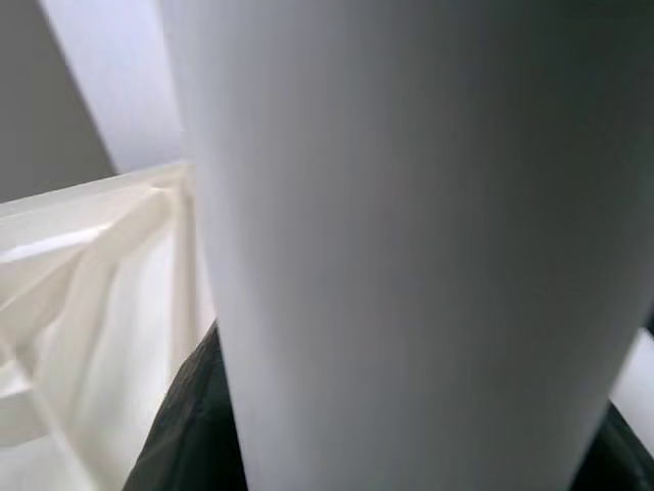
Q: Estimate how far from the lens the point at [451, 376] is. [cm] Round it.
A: Somewhere near 5 centimetres.
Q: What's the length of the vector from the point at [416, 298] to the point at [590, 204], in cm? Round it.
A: The distance is about 2 centimetres.
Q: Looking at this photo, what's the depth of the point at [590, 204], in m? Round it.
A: I'd say 0.05 metres.
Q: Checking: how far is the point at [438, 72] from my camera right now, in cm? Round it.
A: 4 centimetres, roughly.
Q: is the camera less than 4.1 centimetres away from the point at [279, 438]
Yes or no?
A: No.
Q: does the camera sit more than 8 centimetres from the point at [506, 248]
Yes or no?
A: No.
